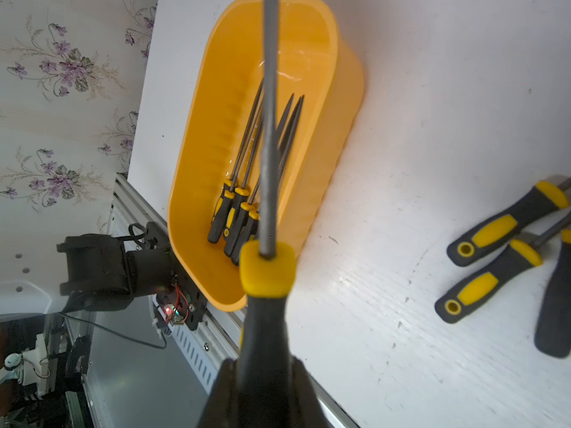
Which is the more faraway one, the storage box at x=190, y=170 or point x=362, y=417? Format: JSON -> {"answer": "storage box at x=190, y=170"}
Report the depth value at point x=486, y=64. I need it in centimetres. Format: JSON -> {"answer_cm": 19.2}
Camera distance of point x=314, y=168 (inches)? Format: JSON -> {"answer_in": 8.7}
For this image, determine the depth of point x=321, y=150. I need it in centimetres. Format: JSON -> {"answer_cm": 21.9}
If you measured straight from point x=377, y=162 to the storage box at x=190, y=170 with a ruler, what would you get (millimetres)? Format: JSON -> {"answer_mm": 201}
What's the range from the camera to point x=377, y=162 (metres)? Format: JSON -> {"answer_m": 0.234}
